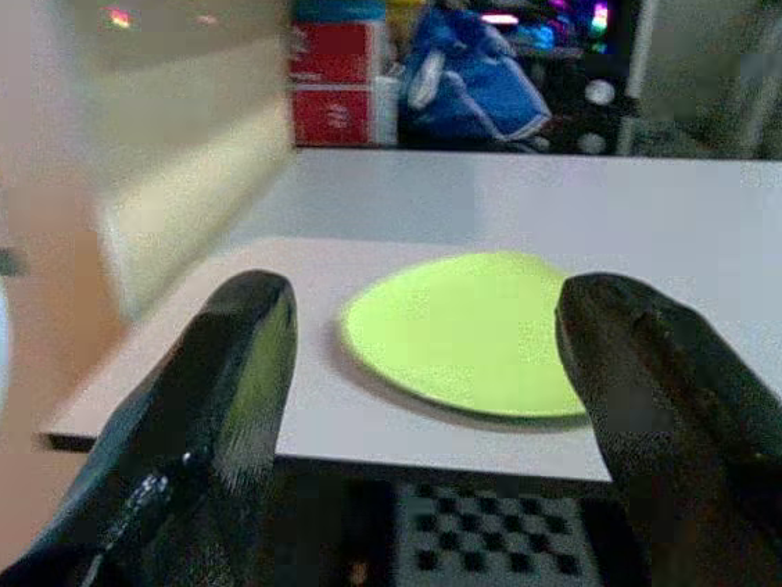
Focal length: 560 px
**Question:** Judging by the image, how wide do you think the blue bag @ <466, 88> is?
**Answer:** approximately 22.7 cm

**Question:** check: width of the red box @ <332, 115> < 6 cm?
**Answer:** no

